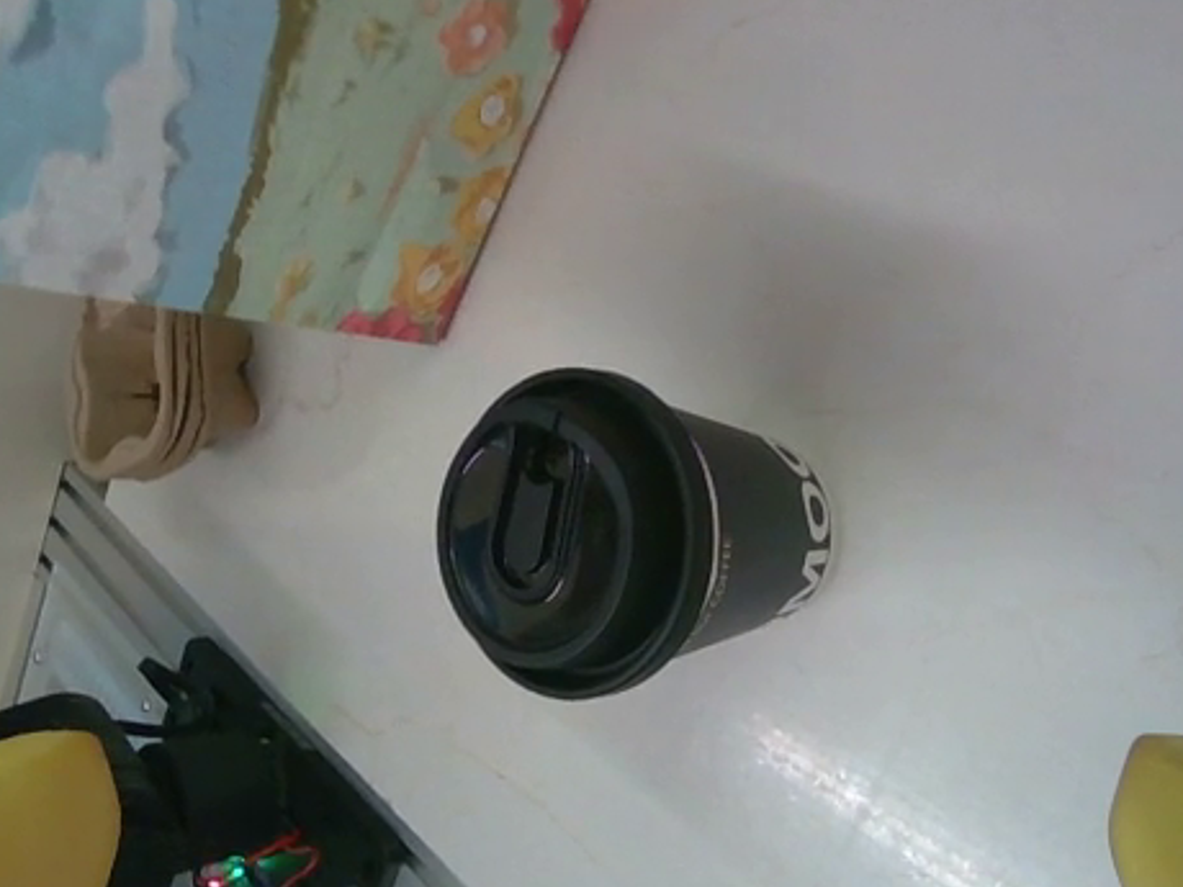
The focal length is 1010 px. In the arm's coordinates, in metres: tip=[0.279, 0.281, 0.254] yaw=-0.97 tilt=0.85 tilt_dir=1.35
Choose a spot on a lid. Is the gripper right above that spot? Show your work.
Lid: pixel (561, 512)
Going straight down, the gripper lands at: (1137, 628)
Error right in the image ≈ -0.108 m
Error up in the image ≈ 0.030 m
Image right, in the arm's axes = (cos(yaw), sin(yaw)) = (cos(-0.97), sin(-0.97)) = (0.565, -0.825)
Image up, in the arm's axes = (-sin(yaw), cos(yaw)) = (0.825, 0.565)
Move = error right × image right + error up × image up = -0.108 × (0.565, -0.825) + 0.030 × (0.825, 0.565) = (-0.036, 0.106) m
Target = tip + move = (0.279, 0.281) + (-0.036, 0.106) = (0.243, 0.387) m
Length of the move = √((-0.036)² + 0.106²) = 0.112 m
Lined up (within 0.02 m)? 0.112 ≥ 0.02, so no
